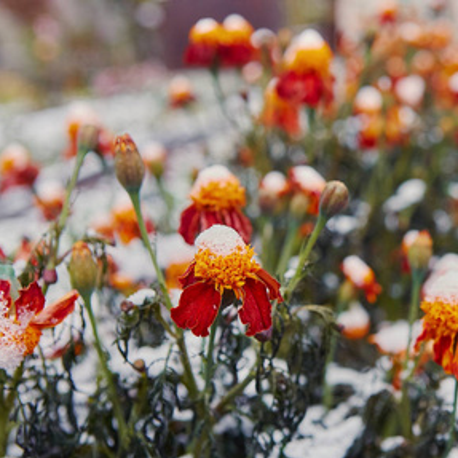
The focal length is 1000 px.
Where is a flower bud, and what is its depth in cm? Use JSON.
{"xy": [128, 163], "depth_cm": 42.7}
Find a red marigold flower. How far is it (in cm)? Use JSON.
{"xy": [222, 280], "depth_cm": 38.7}
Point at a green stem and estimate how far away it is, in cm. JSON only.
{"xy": [109, 377], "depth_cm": 43.0}
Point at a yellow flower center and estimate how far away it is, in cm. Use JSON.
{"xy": [455, 315], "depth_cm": 42.1}
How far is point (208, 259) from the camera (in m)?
0.387
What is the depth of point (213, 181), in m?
0.455
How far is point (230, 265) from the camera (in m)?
0.387
